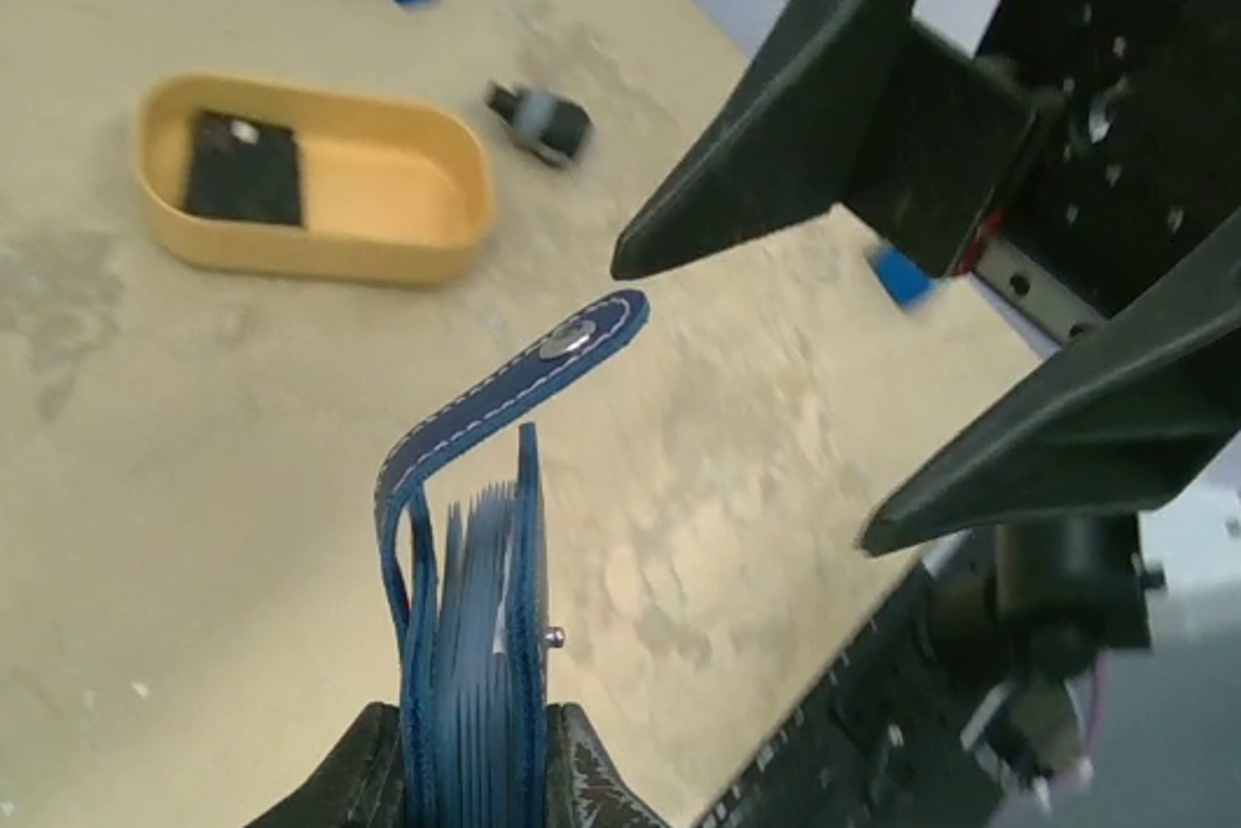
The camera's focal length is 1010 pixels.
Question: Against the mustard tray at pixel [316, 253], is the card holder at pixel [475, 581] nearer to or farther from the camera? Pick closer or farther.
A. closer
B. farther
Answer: A. closer

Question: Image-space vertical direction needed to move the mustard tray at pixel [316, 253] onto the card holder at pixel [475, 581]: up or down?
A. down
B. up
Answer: A. down

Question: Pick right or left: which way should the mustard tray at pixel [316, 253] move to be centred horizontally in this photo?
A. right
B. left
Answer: A. right

